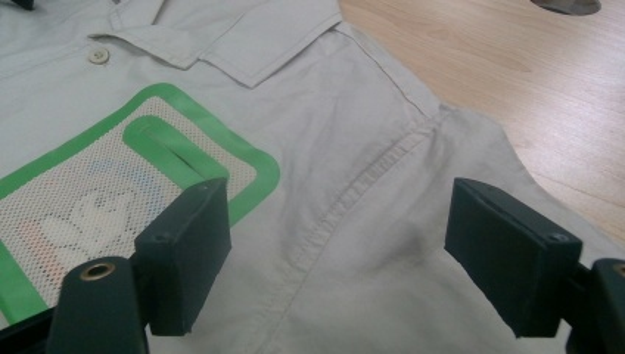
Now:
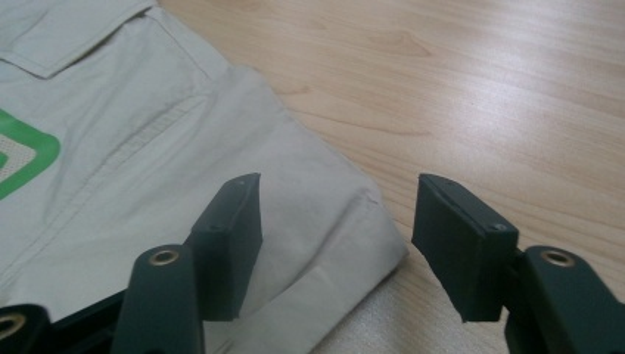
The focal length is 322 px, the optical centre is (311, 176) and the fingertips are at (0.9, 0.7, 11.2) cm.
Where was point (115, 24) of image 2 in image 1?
[311, 37]
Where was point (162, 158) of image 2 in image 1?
[393, 203]
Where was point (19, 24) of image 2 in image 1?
[215, 25]
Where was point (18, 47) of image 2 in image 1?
[220, 50]
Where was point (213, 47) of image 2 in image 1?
[417, 78]
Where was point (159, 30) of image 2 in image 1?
[360, 51]
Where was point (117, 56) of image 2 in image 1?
[321, 74]
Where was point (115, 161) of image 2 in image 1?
[349, 199]
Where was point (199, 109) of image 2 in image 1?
[420, 150]
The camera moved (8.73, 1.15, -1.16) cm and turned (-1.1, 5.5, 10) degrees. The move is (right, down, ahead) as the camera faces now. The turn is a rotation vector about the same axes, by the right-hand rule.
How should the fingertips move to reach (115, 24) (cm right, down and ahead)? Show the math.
Match in image 1: (311, 37)
Lens distortion: small
Corrected for the turn = (311, 37) rotated by (1.1, -5.5, -10) degrees = (255, 33)
Shift in x = 255 - 115 = 140 px
Pixels from centre = 255 - 311 = -56 px
Depth = (focal length × move right - pixels from centre × move ahead) / shift = (322 × 8.73 - (-56) × (-1.16)) / 140 = (2811.06 - 64.96) / 140 = 2746.1 / 140 = 19.6 cm
Right of the camera ≈ -12.1 cm
Down from the camera ≈ -9.4 cm
Offset = (right, down, depth) - fingertips = (-12.1, -9.4, 19.6) - (0.9, 0.7, 11.2) = (-13.0, -10.1, 8.4) cm
If I closed now, would that point be between the fingertips? no
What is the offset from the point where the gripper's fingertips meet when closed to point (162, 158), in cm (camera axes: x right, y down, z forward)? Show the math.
Match in image 1: (393, 203)
Lens distortion: small
Corrected for the turn = (393, 203) rotated by (1.1, -5.5, -10) degrees = (364, 185)
Shift in x = 364 - 162 = 202 px
Pixels from centre = 364 - 311 = 53 px
Depth = (focal length × move right - pixels from centre × move ahead) / shift = (322 × 8.73 - 53 × (-1.16)) / 202 = (2811.06 - (-61.48)) / 202 = 2872.54 / 202 = 14.2 cm
Right of the camera = (x - centre x) × depth / focal length = (162 - 311) × 14.2 / 322 = -6.6 cm
Down from the camera = (y - centre y) × depth / focal length = (158 - 176) × 14.2 / 322 = -0.8 cm
Offset = (right, down, depth) - fingertips = (-6.6, -0.8, 14.2) - (0.9, 0.7, 11.2) = (-7.5, -1.5, 3.0) cm
If I closed now, would that point be between the fingertips? no
